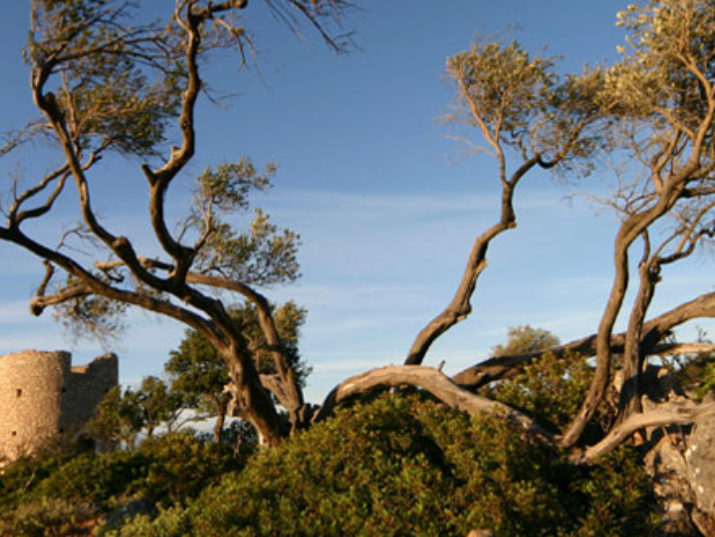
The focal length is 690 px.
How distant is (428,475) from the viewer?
9.94 meters

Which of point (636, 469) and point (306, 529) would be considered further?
point (636, 469)

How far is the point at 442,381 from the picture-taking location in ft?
48.3

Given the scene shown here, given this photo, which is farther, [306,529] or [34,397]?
[34,397]

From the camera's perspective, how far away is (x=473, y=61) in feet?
54.4

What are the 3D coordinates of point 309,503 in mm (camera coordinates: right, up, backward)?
(-707, -3429, -10163)

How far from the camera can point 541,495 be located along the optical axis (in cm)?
978

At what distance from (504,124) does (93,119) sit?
31.0ft

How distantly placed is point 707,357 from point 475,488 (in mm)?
17343

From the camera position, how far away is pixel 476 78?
16677 mm

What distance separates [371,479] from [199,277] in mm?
9290

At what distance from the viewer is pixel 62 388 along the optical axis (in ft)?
107

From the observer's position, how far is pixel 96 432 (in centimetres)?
2986

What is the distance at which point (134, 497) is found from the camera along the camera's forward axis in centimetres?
1446

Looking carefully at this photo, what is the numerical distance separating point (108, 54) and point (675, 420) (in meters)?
12.1

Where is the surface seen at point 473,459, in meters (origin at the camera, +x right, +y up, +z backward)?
(1.74, -2.86, -10.50)

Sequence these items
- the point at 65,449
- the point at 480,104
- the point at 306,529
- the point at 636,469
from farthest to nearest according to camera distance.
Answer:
the point at 65,449, the point at 480,104, the point at 636,469, the point at 306,529

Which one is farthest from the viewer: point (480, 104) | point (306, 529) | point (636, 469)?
point (480, 104)

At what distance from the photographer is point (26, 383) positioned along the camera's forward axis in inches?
1266

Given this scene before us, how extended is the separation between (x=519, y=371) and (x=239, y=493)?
828 cm

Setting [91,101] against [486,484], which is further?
[91,101]

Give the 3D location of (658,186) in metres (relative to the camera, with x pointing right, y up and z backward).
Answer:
(6.33, 1.73, -14.73)

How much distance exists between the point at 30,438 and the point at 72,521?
20490 mm
